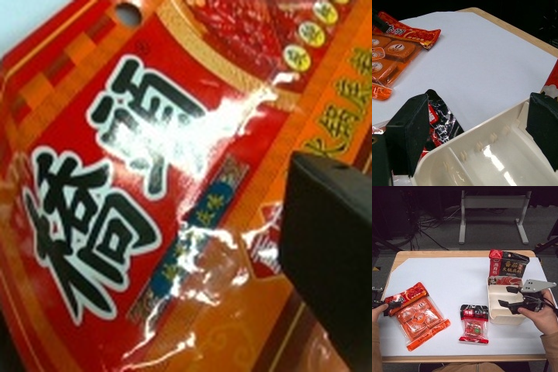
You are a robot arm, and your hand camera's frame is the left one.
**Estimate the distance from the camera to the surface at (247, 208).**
122 mm.

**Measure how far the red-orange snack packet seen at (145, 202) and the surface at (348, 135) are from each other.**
62 mm.

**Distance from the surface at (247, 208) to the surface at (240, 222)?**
4 mm.

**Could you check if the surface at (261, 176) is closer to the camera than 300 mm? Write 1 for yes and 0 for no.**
1

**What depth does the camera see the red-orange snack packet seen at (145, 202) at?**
113 mm.

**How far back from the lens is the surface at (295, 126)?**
138 mm.

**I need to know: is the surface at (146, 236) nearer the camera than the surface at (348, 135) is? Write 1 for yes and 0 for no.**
1

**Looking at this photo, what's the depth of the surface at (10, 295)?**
86 mm.

